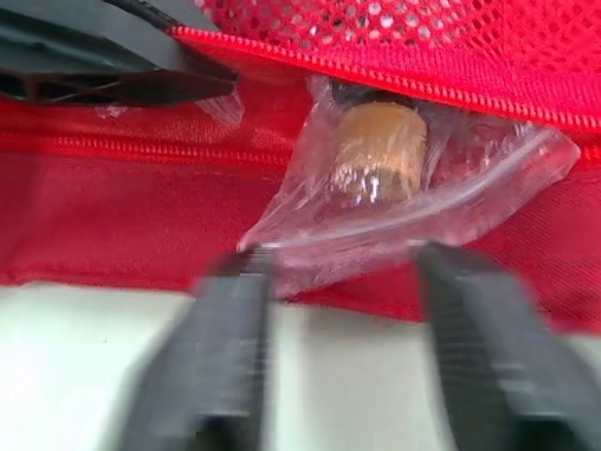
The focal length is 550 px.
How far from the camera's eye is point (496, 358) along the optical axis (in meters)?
0.065

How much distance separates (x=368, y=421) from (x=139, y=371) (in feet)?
0.200

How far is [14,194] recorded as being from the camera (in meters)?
0.148

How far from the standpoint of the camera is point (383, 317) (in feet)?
0.379

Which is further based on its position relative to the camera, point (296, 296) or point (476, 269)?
point (296, 296)

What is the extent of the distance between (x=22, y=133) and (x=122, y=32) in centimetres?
6.7

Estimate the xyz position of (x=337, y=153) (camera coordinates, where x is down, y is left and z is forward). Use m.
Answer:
(-0.015, -0.008, 0.112)

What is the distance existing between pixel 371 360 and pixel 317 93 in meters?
0.058

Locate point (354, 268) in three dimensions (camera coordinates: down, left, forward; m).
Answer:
(0.008, -0.010, 0.106)

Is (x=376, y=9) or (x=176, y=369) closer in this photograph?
(x=176, y=369)

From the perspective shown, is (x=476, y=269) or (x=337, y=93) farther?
(x=337, y=93)

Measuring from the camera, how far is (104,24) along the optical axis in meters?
0.100

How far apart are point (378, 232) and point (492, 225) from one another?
0.024m

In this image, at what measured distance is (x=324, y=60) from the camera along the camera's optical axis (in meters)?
0.111

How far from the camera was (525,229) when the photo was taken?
4.39 inches

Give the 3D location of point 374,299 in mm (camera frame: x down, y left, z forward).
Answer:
(16, -15, 115)

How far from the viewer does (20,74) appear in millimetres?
99

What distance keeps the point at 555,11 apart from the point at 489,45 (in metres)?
0.020

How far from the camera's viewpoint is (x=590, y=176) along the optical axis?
11.4cm

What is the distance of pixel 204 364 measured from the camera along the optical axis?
0.064 meters

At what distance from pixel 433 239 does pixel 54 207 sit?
3.95 inches
